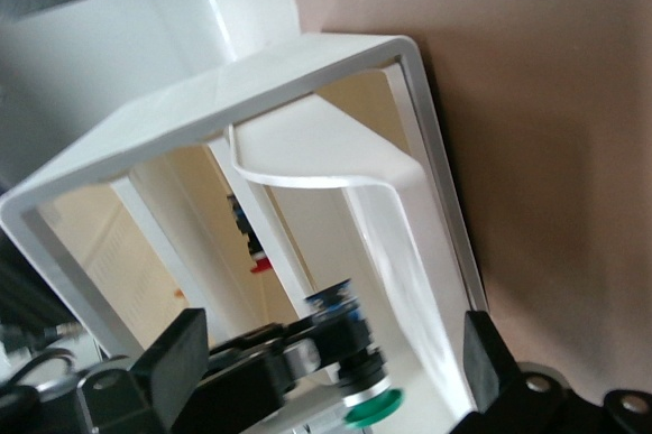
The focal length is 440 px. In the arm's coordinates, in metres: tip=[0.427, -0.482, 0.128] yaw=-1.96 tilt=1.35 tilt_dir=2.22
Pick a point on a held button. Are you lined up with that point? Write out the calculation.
Held button: at (370, 406)
Going straight down, the gripper lands at: (618, 196)
Gap right in the picture ≈ 0.030 m (measured parallel to the ground, though from here the point appears left of the landing spot)
Gap up in the picture ≈ -0.112 m
Picture right, in the arm's axes = (cos(yaw), sin(yaw)) = (cos(-1.96), sin(-1.96)) = (-0.379, -0.925)
Picture up, in the arm's axes = (-sin(yaw), cos(yaw)) = (0.925, -0.379)
Move = gap right · picture right + gap up · picture up = 0.030 · (-0.379, -0.925) + (-0.112) · (0.925, -0.379) = (-0.115, 0.015) m
Goal = tip + move = (0.427, -0.482) + (-0.115, 0.015) = (0.312, -0.467) m
Distance to move = √((-0.115)² + 0.015²) = 0.116 m
Lined up (within 0.02 m)? 0.116 ≥ 0.02, so no
